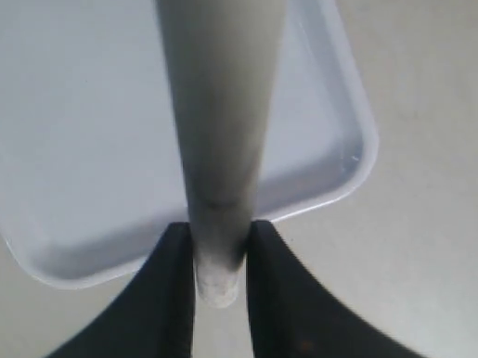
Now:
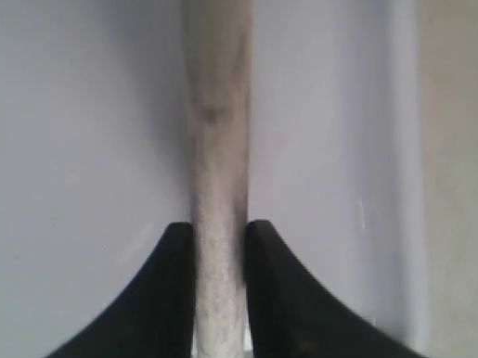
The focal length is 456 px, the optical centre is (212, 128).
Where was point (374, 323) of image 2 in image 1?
[352, 130]
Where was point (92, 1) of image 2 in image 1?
out of view
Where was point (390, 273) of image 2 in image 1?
[352, 94]
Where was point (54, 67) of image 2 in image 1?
[111, 19]
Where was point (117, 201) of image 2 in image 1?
[170, 93]
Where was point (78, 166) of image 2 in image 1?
[141, 77]
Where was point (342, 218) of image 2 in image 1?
[311, 66]
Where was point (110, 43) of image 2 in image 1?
out of view
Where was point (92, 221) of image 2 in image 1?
[158, 109]
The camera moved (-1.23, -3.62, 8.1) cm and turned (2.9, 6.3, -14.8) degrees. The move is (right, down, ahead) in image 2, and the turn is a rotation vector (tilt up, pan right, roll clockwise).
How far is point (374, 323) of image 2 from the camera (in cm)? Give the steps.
In image 1: (352, 130)
Lens distortion: small
Corrected for the turn = (352, 130) rotated by (-2.9, -6.3, 14.8) degrees = (292, 181)
Disparity in y = 181 - 323 = -142 px
Pixels from centre = 181 - 128 = 53 px
Depth = (focal length * move down - pixels from centre * move ahead) / disparity = (456 * (-3.62) - 53 * 8.1) / (-142) = (-1650.72 - 429.3) / (-142) = -2080.02 / (-142) = 14.6 cm
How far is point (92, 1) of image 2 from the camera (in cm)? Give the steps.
In image 1: out of view, so can't triangulate
Estimated depth ~ 12.6 cm
